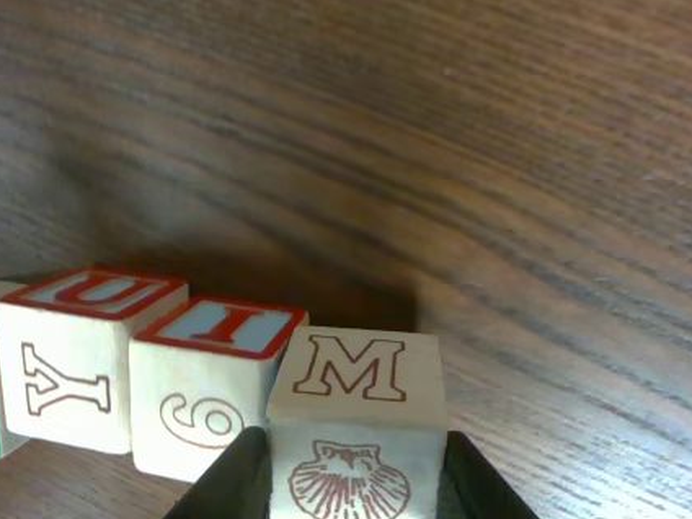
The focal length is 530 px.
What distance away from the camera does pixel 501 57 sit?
10.8cm

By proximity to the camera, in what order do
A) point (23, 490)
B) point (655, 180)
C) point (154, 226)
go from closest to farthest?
point (655, 180)
point (154, 226)
point (23, 490)

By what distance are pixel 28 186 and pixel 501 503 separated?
0.13m

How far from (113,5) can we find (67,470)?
0.13 metres

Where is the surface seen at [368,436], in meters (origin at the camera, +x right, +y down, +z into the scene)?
(0.004, 0.029, 0.087)

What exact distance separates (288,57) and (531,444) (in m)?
0.10

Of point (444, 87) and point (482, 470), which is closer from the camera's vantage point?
point (482, 470)

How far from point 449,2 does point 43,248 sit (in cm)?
11.6

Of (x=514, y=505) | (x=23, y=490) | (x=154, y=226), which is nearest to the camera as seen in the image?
(x=514, y=505)

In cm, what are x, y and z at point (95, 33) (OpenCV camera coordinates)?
(-5.8, -5.2, 12.3)

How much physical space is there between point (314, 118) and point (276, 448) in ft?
0.23

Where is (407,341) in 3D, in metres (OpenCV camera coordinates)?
(0.013, 0.017, 0.110)

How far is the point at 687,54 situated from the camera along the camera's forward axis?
101mm

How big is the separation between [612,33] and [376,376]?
8.1cm

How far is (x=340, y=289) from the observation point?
0.411ft

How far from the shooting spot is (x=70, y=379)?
0.354 feet

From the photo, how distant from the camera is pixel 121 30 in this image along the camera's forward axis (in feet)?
0.40

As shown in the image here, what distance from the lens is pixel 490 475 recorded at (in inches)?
2.91

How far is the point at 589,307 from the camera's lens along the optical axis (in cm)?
11.5

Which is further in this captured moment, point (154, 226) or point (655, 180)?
point (154, 226)

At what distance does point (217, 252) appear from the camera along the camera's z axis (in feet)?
0.42

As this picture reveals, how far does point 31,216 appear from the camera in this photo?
0.14 metres

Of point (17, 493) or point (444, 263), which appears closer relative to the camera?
point (444, 263)
